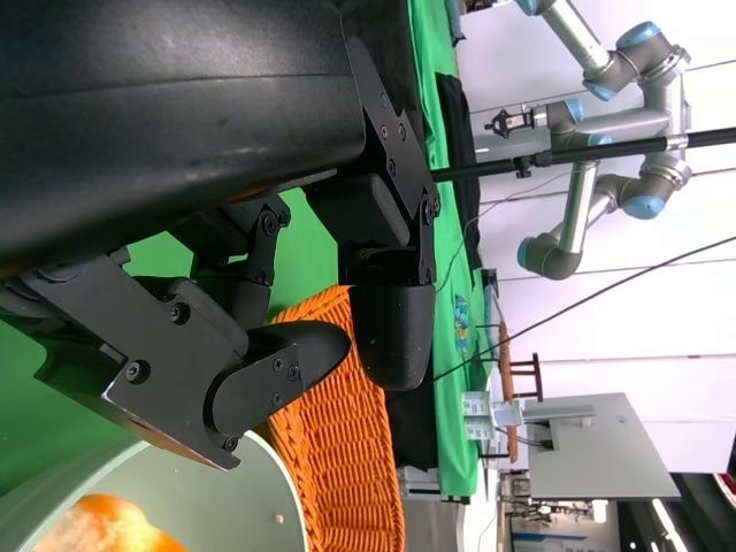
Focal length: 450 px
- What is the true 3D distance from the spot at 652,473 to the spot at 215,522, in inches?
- About 49.6 inches, straight-line.
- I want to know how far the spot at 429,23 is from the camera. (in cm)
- About 97.7 centimeters from the camera.
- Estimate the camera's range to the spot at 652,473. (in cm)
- Roughly 115.2 centimeters.
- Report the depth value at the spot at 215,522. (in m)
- The camera is 0.262 meters from the spot at 215,522.
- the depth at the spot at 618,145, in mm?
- 721 millimeters or so.
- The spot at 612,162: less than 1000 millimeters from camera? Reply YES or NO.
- NO
